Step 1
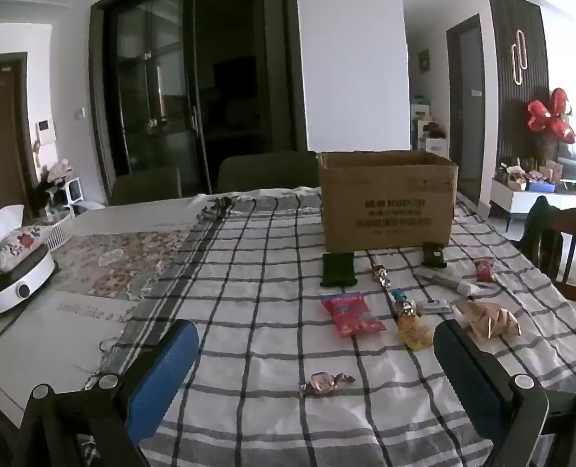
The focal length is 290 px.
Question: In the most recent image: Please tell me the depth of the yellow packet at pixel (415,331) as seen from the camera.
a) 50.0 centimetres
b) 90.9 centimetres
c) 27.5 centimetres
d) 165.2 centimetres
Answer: c)

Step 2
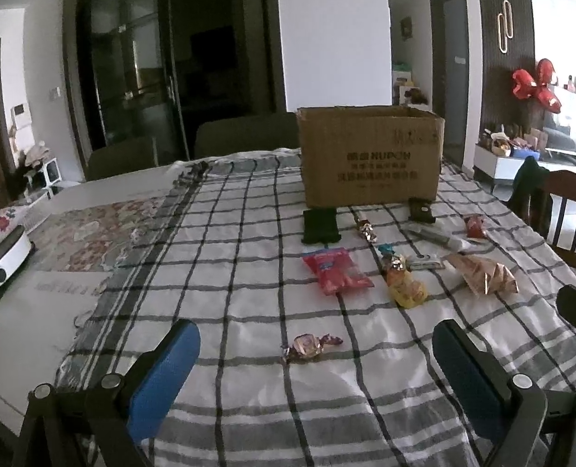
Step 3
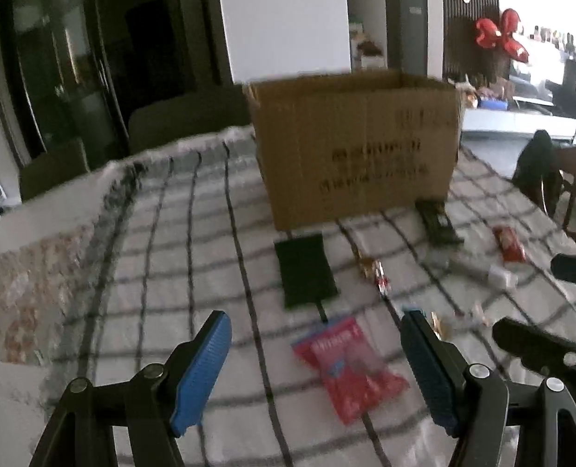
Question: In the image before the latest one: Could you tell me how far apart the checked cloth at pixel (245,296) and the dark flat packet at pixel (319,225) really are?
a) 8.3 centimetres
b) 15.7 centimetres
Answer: b)

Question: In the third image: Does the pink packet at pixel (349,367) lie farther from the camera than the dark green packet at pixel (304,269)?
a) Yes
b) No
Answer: b)

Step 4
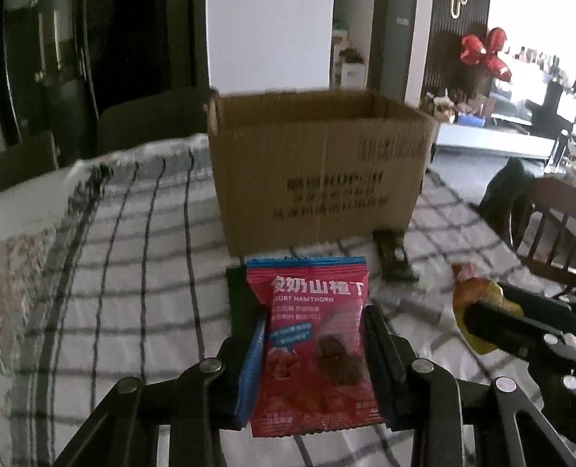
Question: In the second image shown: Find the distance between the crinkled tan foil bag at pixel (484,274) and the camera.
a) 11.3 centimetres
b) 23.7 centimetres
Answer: b)

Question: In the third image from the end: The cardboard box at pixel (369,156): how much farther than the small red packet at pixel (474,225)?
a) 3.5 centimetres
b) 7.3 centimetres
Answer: b)

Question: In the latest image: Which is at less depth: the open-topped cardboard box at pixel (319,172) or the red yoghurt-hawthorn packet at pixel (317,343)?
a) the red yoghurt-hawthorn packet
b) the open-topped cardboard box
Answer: a)

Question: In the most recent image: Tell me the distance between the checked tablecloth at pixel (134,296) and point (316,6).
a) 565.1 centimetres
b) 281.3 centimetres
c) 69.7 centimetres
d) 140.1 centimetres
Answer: d)

